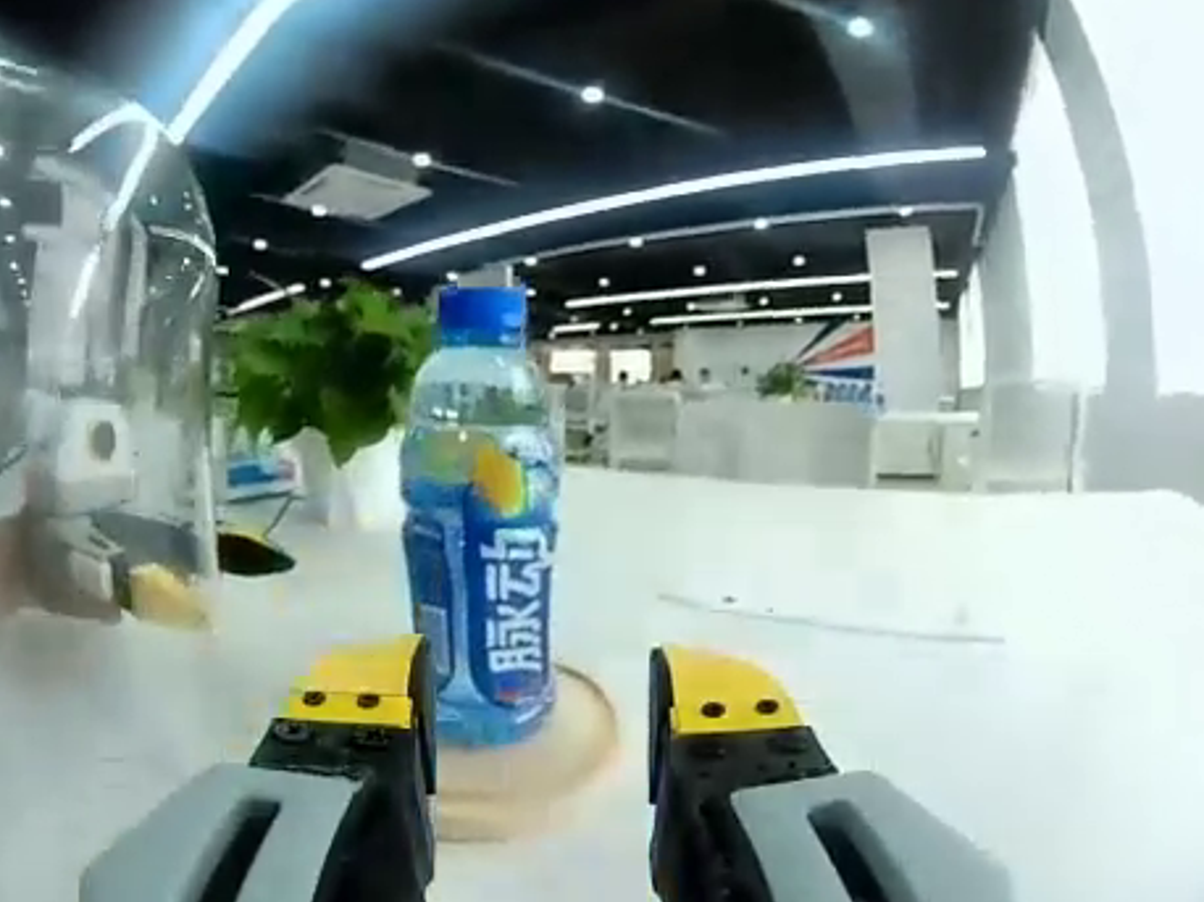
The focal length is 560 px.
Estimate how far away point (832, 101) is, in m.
2.839
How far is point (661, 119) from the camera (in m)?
3.294
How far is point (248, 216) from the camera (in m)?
4.456
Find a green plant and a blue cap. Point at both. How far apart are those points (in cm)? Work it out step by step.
Green plant: at (324, 366), depth ~ 60.1 cm
Blue cap: at (477, 314), depth ~ 23.0 cm
Gap in the image plane ~ 22.2 cm
Depth gap = 60.1 - 23.0 = 37.1 cm
Total distance = sqrt(gap in the image plane**2 + depth gap**2) = sqrt(22.2**2 + 37.1**2) = 43.2 cm
